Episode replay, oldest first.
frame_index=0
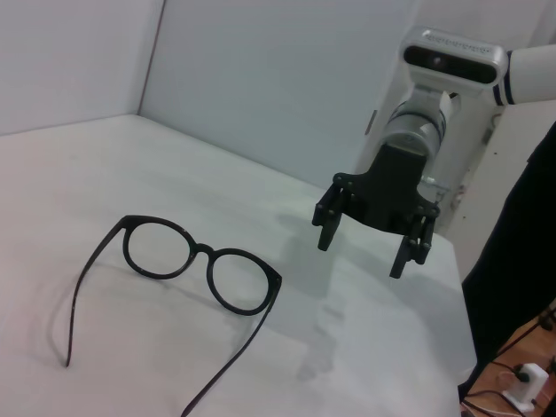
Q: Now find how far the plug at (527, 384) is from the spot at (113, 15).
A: About 1.55 metres
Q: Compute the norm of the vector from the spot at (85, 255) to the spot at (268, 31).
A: About 0.52 metres
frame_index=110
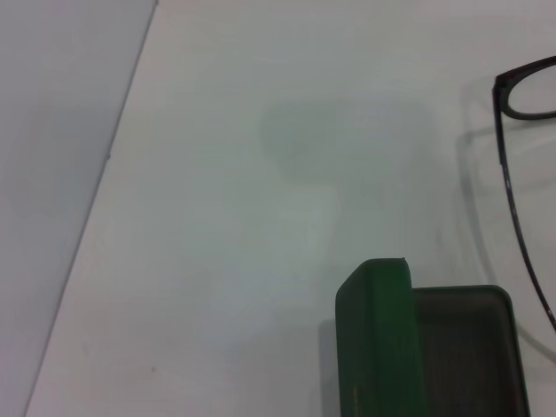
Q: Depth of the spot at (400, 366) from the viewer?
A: About 0.20 metres
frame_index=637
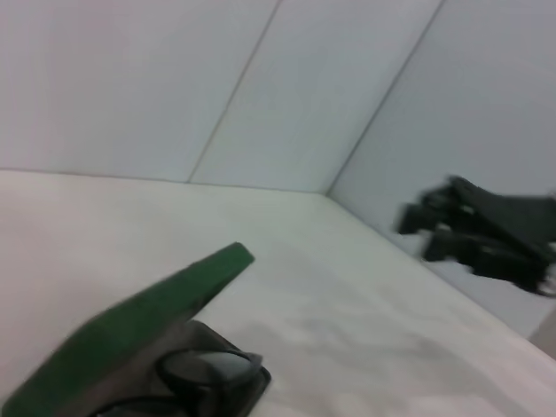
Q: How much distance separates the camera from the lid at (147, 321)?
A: About 0.21 metres
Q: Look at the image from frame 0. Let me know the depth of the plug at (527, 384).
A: About 1.65 metres
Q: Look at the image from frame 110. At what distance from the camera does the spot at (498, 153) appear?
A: About 0.30 metres
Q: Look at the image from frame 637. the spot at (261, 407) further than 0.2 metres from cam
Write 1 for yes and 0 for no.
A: 1
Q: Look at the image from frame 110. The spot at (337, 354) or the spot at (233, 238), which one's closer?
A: The spot at (337, 354)
